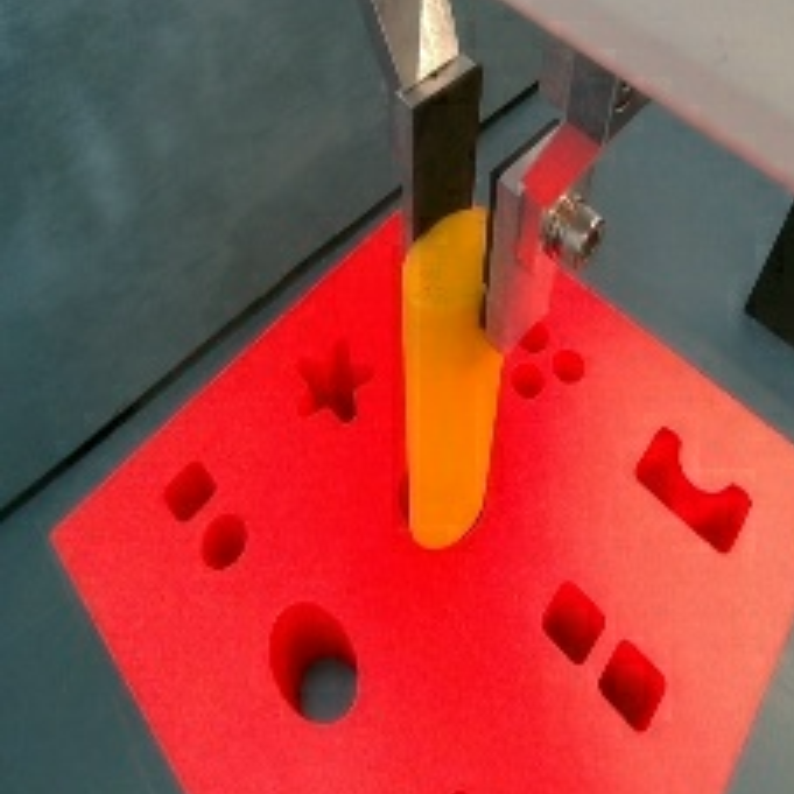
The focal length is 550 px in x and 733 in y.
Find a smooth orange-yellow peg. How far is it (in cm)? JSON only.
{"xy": [452, 372], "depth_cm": 15.5}
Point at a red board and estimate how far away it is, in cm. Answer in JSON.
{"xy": [603, 652], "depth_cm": 19.3}
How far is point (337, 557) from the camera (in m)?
0.211
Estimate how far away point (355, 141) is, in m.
0.364
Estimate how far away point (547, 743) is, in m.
0.180
